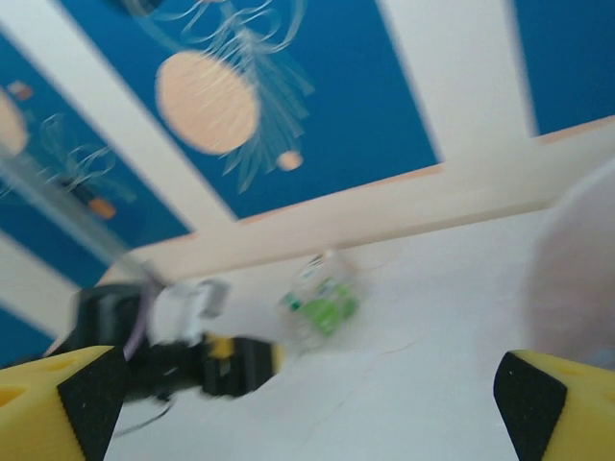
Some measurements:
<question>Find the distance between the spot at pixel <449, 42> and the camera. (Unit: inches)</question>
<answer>17.8 in</answer>
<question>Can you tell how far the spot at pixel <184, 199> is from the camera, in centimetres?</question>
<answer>77.1 cm</answer>
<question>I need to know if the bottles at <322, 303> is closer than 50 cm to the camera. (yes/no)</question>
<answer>no</answer>
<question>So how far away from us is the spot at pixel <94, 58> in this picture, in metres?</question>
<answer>0.586 m</answer>
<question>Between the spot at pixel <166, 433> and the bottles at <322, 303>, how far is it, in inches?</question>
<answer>14.0 in</answer>
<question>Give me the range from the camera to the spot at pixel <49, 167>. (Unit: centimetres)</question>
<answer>80.4 cm</answer>
